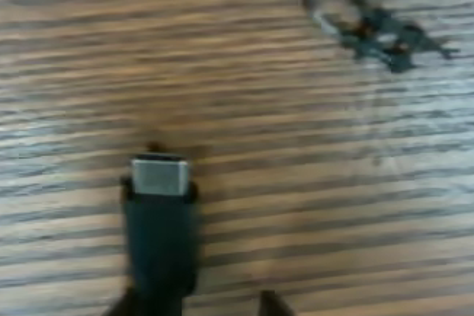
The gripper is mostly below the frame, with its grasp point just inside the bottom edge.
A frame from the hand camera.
tool tip to the small dark scrap at (x=372, y=28): 0.063 m
